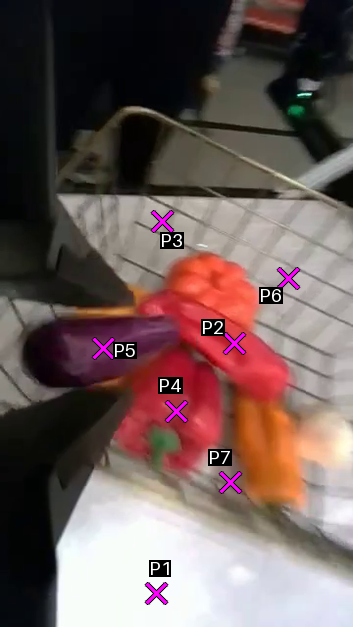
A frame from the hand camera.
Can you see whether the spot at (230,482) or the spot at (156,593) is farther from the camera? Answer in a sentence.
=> I'd go with the spot at (230,482).
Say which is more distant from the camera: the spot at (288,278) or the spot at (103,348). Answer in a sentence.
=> The more distant is the spot at (288,278).
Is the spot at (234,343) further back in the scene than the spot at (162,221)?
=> no
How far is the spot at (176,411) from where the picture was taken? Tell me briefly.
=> Looks like 19.0 centimeters.
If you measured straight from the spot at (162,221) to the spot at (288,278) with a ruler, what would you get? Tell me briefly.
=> 16.3 centimeters
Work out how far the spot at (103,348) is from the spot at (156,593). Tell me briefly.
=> 19.1 centimeters or so.
